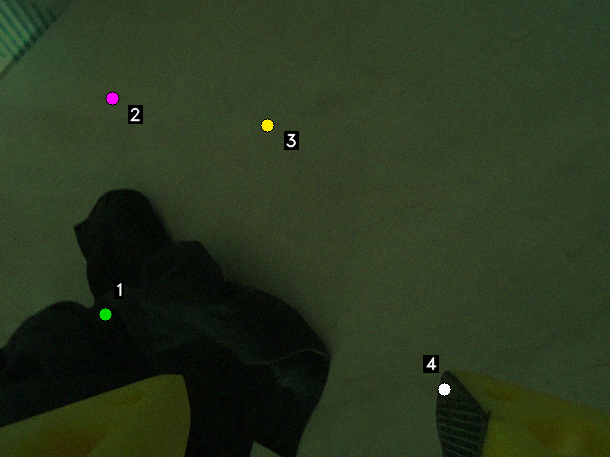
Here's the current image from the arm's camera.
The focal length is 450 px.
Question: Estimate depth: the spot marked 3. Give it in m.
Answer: ~0.26 meters

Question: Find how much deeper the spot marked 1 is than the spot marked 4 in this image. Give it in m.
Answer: ~0.19 meters

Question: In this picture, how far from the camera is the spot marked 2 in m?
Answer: ~0.34 meters

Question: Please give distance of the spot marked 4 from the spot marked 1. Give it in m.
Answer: ~0.25 meters

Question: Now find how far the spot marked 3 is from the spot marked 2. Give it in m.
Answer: ~0.16 meters

